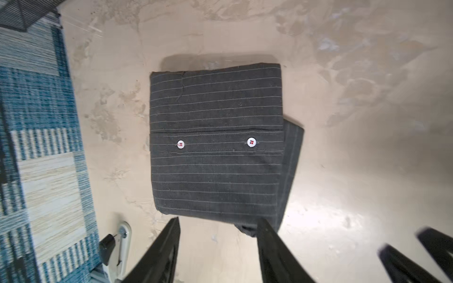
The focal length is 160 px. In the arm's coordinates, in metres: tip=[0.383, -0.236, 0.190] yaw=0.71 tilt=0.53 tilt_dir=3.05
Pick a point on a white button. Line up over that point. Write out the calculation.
White button: pixel (250, 142)
Spot straight below the gripper: (252, 167)
Error right in the picture ~ -0.003 m
Error up in the picture ~ 0.033 m
Picture right, in the arm's axes = (cos(yaw), sin(yaw)) = (cos(0.71), sin(0.71)) = (0.758, 0.652)
Picture up, in the arm's axes = (-sin(yaw), cos(yaw)) = (-0.652, 0.758)
Move = error right * picture right + error up * picture up = -0.003 * (0.758, 0.652) + 0.033 * (-0.652, 0.758) = (-0.024, 0.023) m
Goal = tip + move = (0.383, -0.236) + (-0.024, 0.023) = (0.359, -0.213) m
Length of the move = sqrt((-0.024)**2 + 0.023**2) = 0.033 m
Already lined up (within 0.02 m)? 0.033 >= 0.02, so no
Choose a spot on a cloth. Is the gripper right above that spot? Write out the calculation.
Cloth: pixel (224, 179)
Spot straight below the gripper: (252, 167)
Error right in the picture ~ -0.039 m
Error up in the picture ~ -0.018 m
Picture right, in the arm's axes = (cos(yaw), sin(yaw)) = (cos(0.71), sin(0.71)) = (0.758, 0.652)
Picture up, in the arm's axes = (-sin(yaw), cos(yaw)) = (-0.652, 0.758)
Move = error right * picture right + error up * picture up = -0.039 * (0.758, 0.652) + (-0.018) * (-0.652, 0.758) = (-0.018, -0.039) m
Goal = tip + move = (0.383, -0.236) + (-0.018, -0.039) = (0.365, -0.275) m
Length of the move = sqrt((-0.018)**2 + (-0.039)**2) = 0.043 m
Lined up (within 0.02 m)? 0.043 >= 0.02, so no
